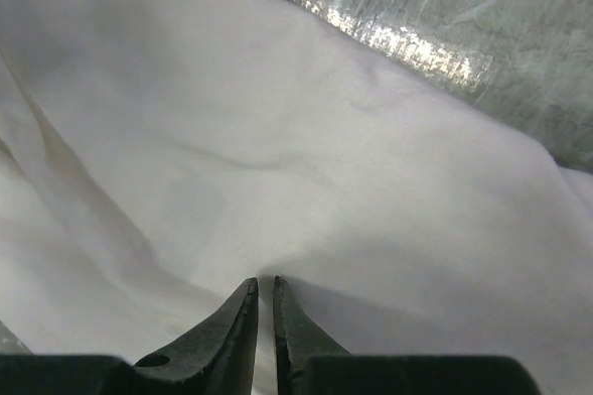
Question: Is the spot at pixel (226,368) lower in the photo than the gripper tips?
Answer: yes

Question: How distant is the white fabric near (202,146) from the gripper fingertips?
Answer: 60 mm

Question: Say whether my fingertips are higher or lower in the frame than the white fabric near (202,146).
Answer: lower

